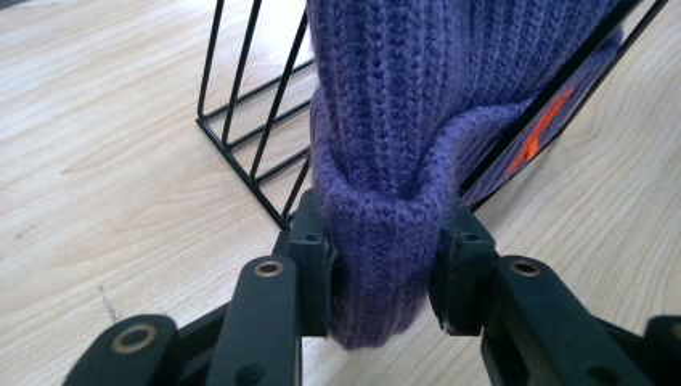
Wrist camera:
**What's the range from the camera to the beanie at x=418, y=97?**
67 mm

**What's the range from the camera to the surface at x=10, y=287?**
175 mm

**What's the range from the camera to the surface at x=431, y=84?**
67 mm

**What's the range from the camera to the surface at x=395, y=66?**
64 mm

